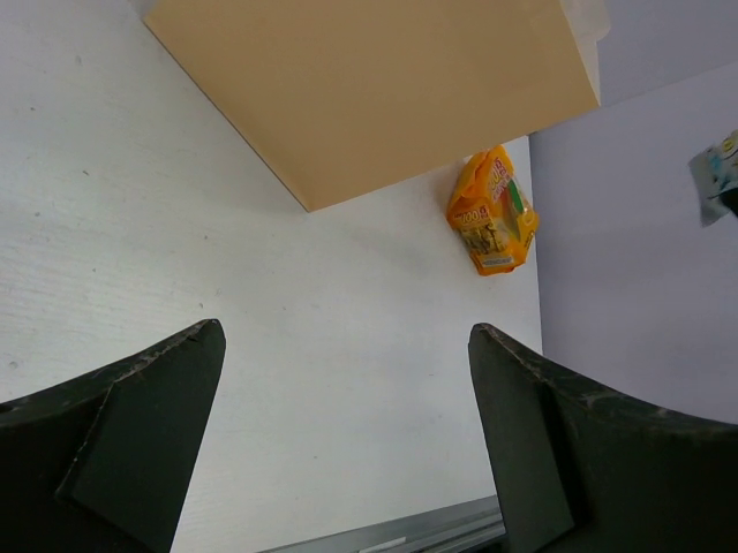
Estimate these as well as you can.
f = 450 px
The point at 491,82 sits 28.2 cm from the camera.
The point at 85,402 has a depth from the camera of 8.0 cm.
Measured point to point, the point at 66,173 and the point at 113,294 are 8.6 cm apart.
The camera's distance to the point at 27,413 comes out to 7.3 cm.
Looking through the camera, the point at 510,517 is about 10.8 cm away.
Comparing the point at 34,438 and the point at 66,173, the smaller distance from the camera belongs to the point at 34,438.
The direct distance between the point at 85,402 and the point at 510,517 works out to 9.6 cm.
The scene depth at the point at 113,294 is 30.9 cm.
